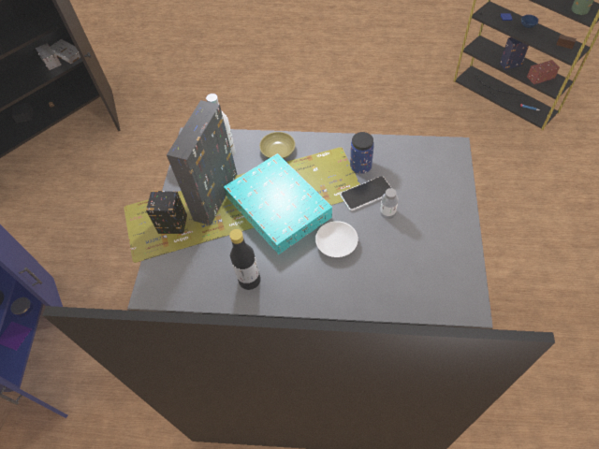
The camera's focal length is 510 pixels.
Query: Estimate depth: the jar seen at (361, 152).
Result: Approximately 1.49 m.
Query: Depth of the phone seen at (365, 193) from the viewer?
Result: Approximately 1.52 m.
Query: Let me know the depth of the bowl seen at (336, 238).
Result: Approximately 1.45 m.
